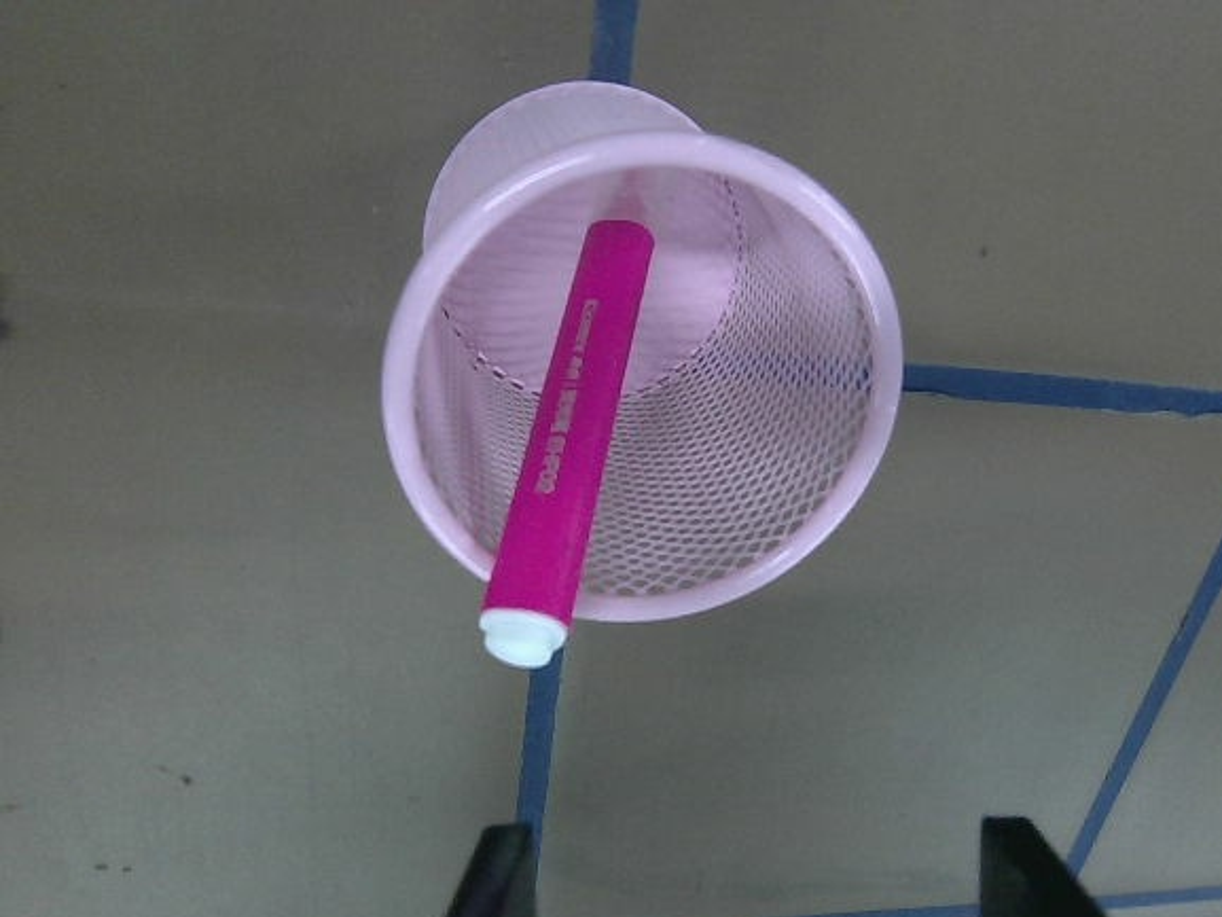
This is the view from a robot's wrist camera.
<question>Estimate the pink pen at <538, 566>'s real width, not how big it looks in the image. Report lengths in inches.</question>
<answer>My estimate is 0.6 in.</answer>
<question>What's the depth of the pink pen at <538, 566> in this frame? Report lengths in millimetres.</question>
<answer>That's 170 mm.</answer>
